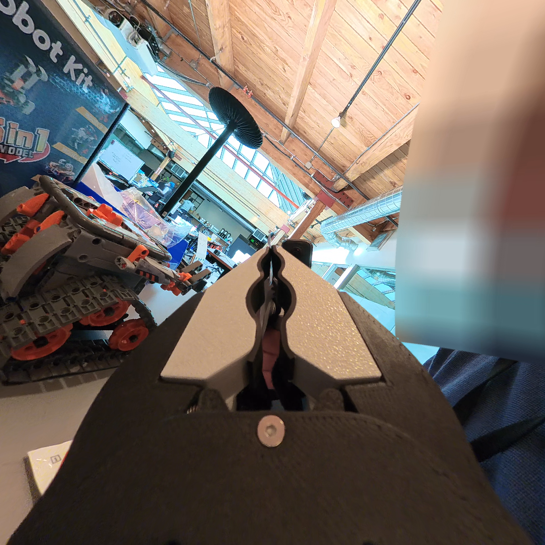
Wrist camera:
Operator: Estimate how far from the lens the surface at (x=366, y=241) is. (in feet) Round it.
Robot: 15 ft
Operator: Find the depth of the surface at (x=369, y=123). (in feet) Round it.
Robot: 9 ft
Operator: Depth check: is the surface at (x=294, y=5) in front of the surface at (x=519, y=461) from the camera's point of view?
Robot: No
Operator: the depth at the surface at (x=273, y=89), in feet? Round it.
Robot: 11 ft
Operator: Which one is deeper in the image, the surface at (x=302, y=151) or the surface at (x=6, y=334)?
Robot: The surface at (x=302, y=151)
